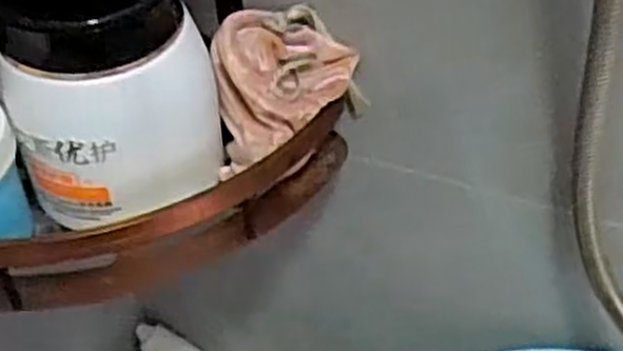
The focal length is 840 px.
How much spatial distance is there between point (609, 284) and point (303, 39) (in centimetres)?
23.2

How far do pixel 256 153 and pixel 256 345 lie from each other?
371mm

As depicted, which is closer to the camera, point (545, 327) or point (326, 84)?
point (326, 84)

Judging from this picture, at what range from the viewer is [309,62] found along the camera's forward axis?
1.494ft

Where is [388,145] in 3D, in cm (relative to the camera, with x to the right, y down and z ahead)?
(5.1, -2.0, 55.9)

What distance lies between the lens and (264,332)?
2.519 ft

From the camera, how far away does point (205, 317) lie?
2.593 feet

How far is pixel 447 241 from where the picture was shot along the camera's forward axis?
0.582 m

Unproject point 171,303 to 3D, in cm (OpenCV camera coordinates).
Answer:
(-13.4, 12.1, 79.4)

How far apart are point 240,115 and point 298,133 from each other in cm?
3.3

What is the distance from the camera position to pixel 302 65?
0.454 meters

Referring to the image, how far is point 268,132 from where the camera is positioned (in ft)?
1.471

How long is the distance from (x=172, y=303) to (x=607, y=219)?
0.439 m

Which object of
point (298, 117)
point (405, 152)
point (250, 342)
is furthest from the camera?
point (250, 342)

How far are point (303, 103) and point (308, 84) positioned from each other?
0.46 inches

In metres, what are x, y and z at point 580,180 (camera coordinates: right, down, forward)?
(0.149, 0.003, 0.463)

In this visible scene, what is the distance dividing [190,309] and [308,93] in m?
0.392

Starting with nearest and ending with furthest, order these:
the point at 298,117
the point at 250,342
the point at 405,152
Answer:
the point at 298,117 < the point at 405,152 < the point at 250,342

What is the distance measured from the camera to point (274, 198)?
19.09 inches

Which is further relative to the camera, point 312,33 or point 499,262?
point 499,262

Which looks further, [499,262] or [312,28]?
[499,262]

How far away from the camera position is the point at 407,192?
0.571 m

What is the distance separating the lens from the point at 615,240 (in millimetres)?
497
